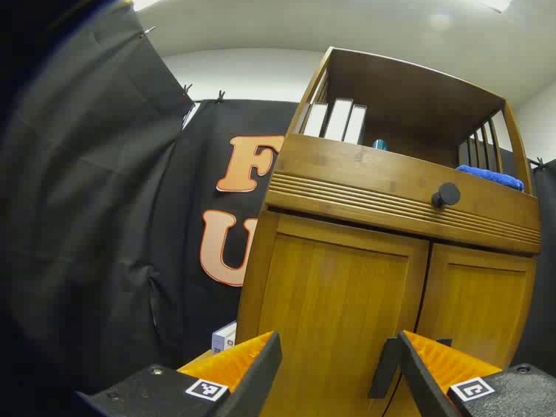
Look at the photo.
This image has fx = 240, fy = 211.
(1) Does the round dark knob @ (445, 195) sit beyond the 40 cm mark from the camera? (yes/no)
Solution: no
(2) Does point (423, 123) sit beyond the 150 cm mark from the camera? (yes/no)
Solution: no
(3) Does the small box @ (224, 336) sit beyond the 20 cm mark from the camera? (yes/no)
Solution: yes
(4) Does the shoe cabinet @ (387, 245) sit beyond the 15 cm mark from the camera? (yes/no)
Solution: yes
